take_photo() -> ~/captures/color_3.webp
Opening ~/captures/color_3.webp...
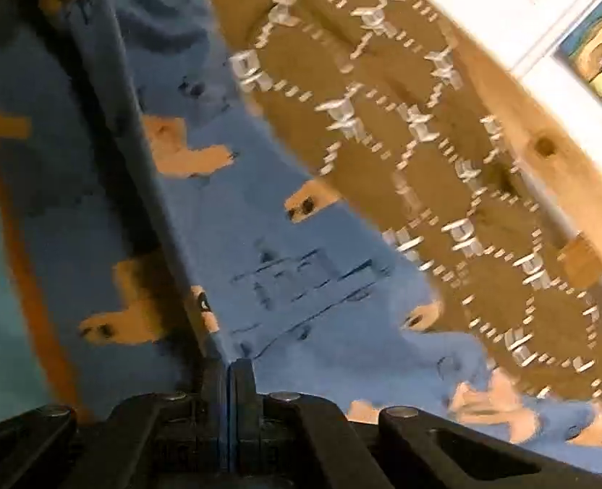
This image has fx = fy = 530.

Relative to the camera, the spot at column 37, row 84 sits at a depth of 24.4 centimetres.
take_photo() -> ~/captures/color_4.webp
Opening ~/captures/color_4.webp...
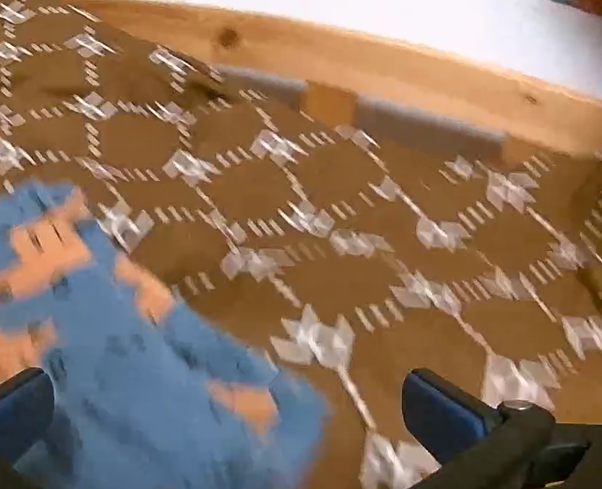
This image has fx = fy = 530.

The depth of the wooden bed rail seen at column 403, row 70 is 47.1 centimetres.
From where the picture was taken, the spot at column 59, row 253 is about 25.2 centimetres away.
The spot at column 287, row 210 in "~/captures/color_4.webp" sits 41.3 centimetres from the camera.
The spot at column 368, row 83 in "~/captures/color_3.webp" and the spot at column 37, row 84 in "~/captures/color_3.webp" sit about 26.7 centimetres from each other.
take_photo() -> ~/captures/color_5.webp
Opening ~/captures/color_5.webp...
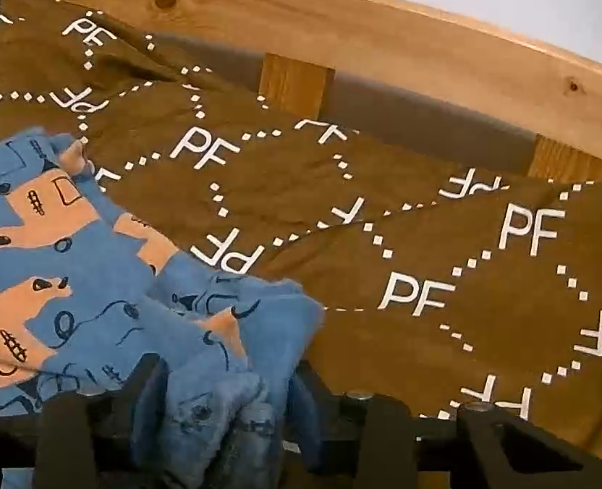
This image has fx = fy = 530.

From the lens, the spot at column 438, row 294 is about 26.3 centimetres away.
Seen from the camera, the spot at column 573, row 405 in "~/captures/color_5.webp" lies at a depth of 19.9 centimetres.
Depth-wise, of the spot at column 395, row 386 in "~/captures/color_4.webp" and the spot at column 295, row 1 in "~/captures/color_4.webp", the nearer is the spot at column 395, row 386 in "~/captures/color_4.webp".
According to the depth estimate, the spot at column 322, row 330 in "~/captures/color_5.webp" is 23.0 centimetres from the camera.
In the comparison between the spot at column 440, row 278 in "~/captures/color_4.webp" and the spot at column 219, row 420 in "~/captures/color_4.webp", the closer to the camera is the spot at column 219, row 420 in "~/captures/color_4.webp".
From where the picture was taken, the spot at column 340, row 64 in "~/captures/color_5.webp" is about 34.8 centimetres away.
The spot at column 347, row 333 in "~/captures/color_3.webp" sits 25.2 centimetres from the camera.
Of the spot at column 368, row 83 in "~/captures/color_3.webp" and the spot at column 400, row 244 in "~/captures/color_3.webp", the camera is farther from the spot at column 368, row 83 in "~/captures/color_3.webp".
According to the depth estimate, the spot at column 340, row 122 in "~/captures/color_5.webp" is 36.6 centimetres from the camera.
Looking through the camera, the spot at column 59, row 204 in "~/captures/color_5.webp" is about 23.0 centimetres away.
